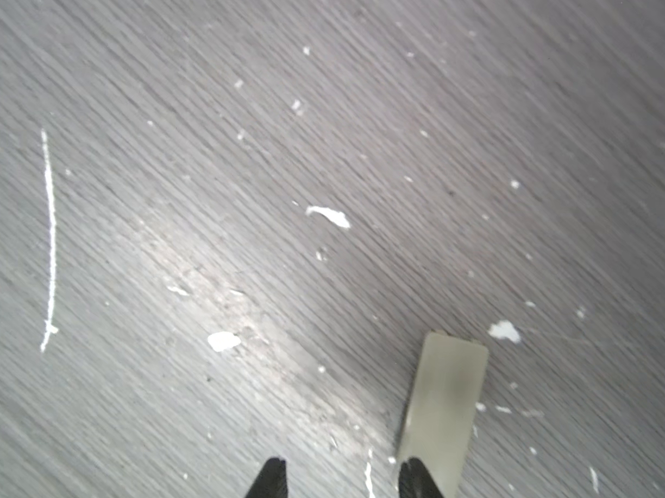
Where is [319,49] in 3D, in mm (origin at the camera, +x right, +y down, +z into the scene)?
(-5, -64, 130)

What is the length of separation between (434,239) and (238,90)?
0.281 ft

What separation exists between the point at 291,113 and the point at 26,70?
0.097 m

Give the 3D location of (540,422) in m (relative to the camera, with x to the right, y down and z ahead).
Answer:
(0.079, 0.062, 0.132)

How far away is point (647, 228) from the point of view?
0.408 feet

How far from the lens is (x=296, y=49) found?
0.428 ft

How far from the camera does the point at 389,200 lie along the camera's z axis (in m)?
0.131

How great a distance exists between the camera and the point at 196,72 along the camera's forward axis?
5.28 inches

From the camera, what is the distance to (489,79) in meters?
0.126

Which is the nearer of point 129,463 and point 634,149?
point 634,149

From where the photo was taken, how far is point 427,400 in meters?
0.135

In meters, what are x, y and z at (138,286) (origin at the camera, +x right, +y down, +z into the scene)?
(-0.074, 0.014, 0.142)

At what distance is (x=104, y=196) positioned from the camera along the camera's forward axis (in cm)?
14.0

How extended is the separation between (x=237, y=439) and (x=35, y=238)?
0.349 ft

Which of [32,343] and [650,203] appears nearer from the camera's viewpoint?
[650,203]

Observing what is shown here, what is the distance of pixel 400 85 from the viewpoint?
5.05 inches

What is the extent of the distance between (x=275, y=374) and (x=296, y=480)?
4.2 centimetres

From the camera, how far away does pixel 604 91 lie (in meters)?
0.123

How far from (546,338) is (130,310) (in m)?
0.157

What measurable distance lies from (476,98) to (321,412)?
0.398 feet
